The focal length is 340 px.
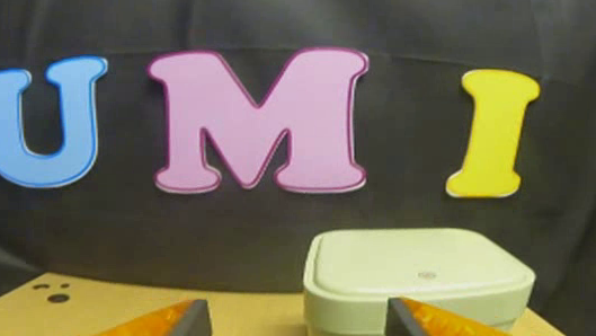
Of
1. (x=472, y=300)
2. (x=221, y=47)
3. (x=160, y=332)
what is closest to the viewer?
(x=160, y=332)

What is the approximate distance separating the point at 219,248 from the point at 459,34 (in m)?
0.628

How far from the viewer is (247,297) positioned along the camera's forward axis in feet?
2.162

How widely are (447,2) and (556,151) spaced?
0.418 meters

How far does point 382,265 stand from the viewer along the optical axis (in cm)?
30.7

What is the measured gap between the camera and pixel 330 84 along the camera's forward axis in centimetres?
52.7

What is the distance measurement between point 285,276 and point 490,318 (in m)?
0.456

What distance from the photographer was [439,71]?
526 mm

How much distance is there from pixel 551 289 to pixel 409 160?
23.83 inches

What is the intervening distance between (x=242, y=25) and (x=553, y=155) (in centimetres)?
67.7

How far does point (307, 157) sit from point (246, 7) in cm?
30.0

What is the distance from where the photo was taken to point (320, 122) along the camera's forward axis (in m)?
0.545

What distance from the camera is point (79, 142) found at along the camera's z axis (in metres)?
0.523

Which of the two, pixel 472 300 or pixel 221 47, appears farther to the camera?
pixel 221 47

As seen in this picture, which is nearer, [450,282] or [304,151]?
[450,282]

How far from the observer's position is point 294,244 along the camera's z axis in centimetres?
61.3

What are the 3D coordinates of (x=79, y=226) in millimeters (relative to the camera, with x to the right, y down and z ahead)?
(-454, 127, 586)

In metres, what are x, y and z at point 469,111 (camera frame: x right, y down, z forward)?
(0.306, -0.121, 0.547)

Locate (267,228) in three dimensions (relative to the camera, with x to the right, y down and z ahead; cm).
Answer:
(-5.4, 12.1, 60.1)

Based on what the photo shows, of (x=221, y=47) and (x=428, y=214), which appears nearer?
(x=221, y=47)

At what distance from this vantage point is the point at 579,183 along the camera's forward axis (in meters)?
0.588

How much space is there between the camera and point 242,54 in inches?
19.85

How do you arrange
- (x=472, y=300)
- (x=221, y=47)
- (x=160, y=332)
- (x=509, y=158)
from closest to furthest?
(x=160, y=332) < (x=472, y=300) < (x=221, y=47) < (x=509, y=158)
